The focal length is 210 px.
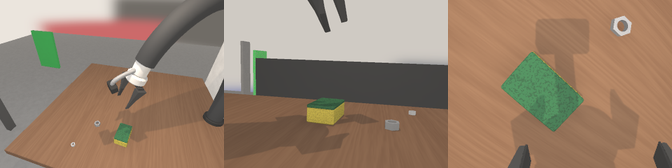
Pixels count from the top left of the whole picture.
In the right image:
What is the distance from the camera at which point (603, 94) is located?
297 mm

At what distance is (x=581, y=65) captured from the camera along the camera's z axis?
0.287 m

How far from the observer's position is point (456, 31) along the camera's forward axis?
260mm

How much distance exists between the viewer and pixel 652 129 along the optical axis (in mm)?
317

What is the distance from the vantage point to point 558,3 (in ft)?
0.882

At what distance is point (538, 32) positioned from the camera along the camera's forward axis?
273 mm

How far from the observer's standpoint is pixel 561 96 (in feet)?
0.832

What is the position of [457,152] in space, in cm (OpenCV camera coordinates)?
(-16.3, 10.4, 28.9)

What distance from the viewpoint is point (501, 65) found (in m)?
0.275

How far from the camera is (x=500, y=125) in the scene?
28.9 cm
